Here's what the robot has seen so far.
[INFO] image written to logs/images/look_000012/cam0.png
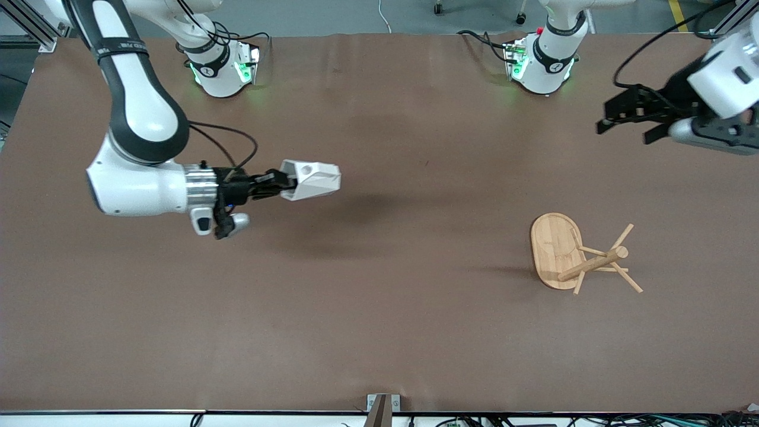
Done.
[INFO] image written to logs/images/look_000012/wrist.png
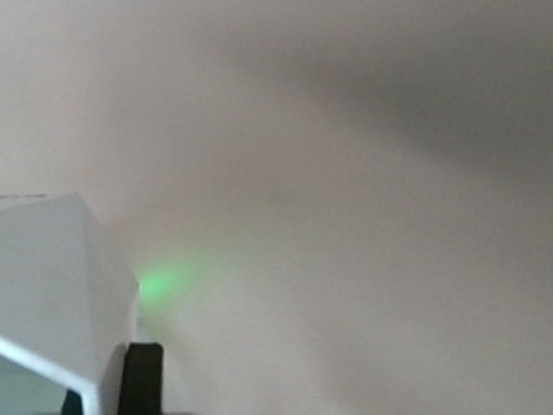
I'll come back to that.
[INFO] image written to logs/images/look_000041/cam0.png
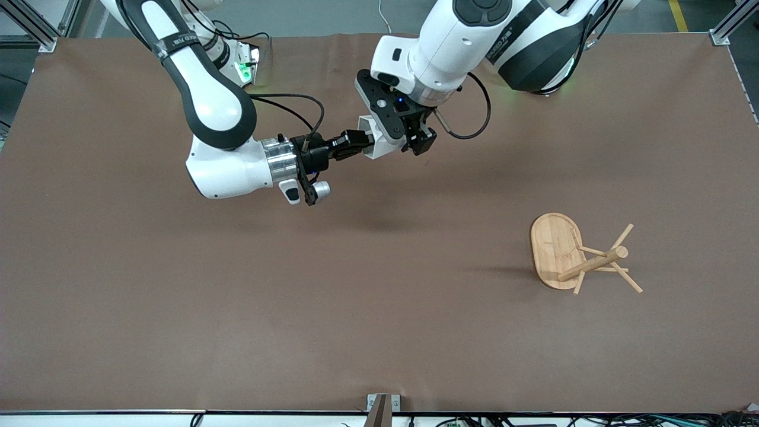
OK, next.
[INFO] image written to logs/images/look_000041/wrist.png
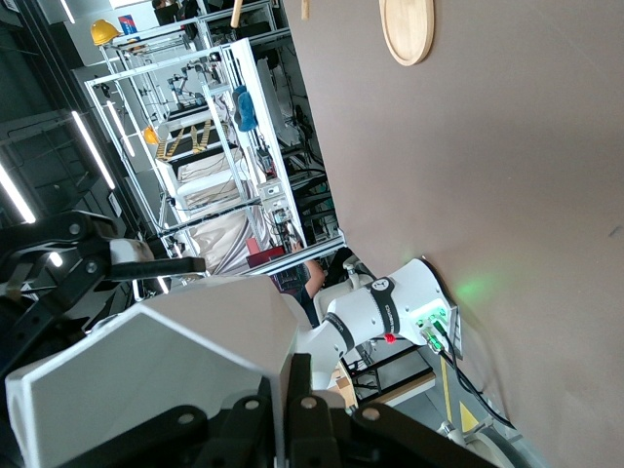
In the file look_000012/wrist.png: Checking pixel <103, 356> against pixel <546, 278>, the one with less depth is pixel <103, 356>.
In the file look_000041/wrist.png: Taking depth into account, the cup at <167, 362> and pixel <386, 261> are 103 cm apart.
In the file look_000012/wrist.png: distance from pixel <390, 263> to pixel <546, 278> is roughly 12 cm
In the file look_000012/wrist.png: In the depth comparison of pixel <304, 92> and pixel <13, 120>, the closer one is pixel <304, 92>.
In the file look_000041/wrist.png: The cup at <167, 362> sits 16 cm from the camera.
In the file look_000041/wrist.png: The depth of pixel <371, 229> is 118 cm.
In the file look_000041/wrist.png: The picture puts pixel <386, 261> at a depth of 115 cm.
